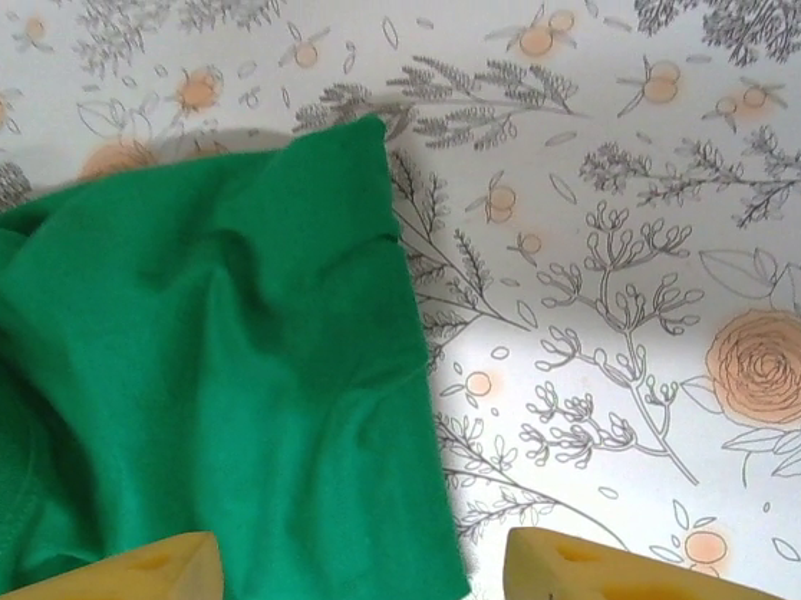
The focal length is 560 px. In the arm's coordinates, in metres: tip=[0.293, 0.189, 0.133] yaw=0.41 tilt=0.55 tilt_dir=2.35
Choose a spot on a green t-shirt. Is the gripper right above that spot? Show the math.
Green t-shirt: at (208, 401)
Going straight down, the gripper lands at: (426, 465)
Offset right in the image ~ -0.077 m
Offset up in the image ~ 0.024 m
Image right, in the arm's axes = (cos(yaw), sin(yaw)) = (cos(0.41), sin(0.41)) = (0.917, 0.399)
Image up, in the arm's axes = (-sin(yaw), cos(yaw)) = (-0.399, 0.917)
Move = offset right * image right + offset up * image up = -0.077 * (0.917, 0.399) + 0.024 * (-0.399, 0.917) = (-0.080, -0.009) m
Goal = tip + move = (0.293, 0.189) + (-0.080, -0.009) = (0.213, 0.180) m
Length of the move = sqrt((-0.080)**2 + (-0.009)**2) = 0.081 m
Lined up (within 0.02 m)? 0.081 >= 0.02, so no
